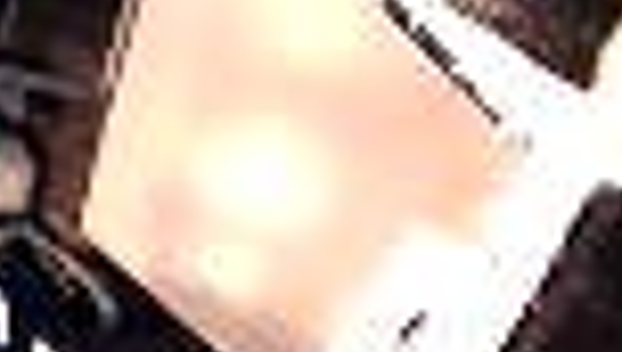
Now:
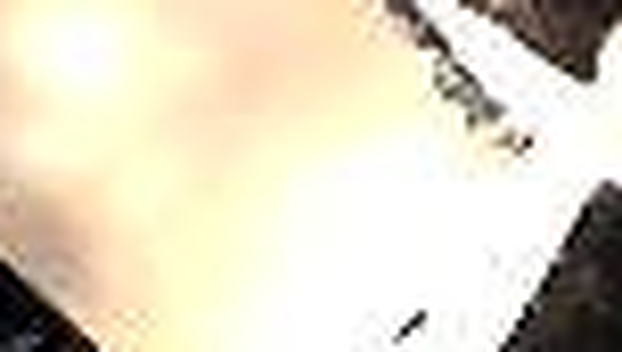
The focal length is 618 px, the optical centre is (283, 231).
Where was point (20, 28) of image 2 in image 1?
[246, 181]
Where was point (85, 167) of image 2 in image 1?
[306, 290]
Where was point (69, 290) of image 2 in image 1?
out of view
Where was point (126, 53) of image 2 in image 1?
[337, 200]
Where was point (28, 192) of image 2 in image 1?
[257, 310]
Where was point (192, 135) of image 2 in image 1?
[393, 263]
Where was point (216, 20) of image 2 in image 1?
[408, 174]
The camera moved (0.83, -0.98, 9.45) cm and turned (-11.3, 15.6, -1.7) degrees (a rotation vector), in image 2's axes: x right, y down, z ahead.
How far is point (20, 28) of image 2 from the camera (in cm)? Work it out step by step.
Match in image 1: (246, 181)
Lens distortion: too large to triangulate
Estimated depth ~ 37.4 cm
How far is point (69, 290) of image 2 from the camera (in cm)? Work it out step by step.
Match in image 1: out of view, so can't triangulate
Estimated depth ~ 36.7 cm
